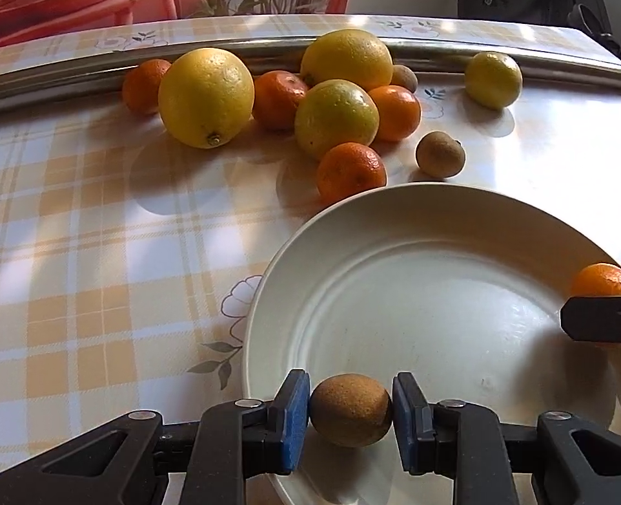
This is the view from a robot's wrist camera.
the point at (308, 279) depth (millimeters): 197
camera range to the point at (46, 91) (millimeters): 279
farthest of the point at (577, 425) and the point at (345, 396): point at (345, 396)
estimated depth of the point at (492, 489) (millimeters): 66
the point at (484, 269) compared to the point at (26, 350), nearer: point at (26, 350)
